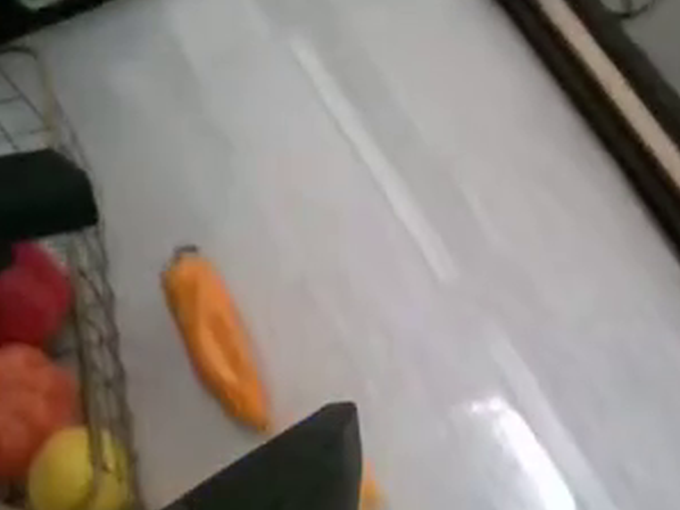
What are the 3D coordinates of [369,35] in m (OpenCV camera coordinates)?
(0.026, -0.170, 0.589)

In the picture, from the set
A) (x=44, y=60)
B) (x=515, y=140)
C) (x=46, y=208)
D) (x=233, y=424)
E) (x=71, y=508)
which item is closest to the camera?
(x=46, y=208)

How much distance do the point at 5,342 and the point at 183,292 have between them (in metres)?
0.105

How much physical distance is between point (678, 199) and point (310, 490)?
470 mm

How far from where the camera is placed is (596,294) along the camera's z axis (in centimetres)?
47.6

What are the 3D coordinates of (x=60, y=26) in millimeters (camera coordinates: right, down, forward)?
(-213, -177, 634)

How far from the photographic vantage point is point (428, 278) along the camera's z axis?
49.9 centimetres

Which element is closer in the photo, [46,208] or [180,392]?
[46,208]

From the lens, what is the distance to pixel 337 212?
0.529 meters

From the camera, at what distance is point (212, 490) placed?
3.08 inches

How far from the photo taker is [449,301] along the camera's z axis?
49.0 cm

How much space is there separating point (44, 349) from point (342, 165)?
0.752 feet

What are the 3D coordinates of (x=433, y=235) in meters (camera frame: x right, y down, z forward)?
(0.066, -0.013, 0.512)

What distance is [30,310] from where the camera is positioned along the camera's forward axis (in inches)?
18.85

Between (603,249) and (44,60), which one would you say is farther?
(44,60)

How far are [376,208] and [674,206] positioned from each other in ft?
0.686

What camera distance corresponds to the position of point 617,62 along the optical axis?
54.3cm

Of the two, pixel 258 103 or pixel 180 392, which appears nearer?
pixel 180 392

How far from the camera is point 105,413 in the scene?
48.5 centimetres

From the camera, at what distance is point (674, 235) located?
481 mm

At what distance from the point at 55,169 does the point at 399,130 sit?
0.911 feet

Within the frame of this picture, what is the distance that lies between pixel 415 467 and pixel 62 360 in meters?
0.239

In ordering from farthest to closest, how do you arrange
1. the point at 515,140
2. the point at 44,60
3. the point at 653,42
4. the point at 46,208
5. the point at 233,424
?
the point at 653,42
the point at 44,60
the point at 515,140
the point at 233,424
the point at 46,208
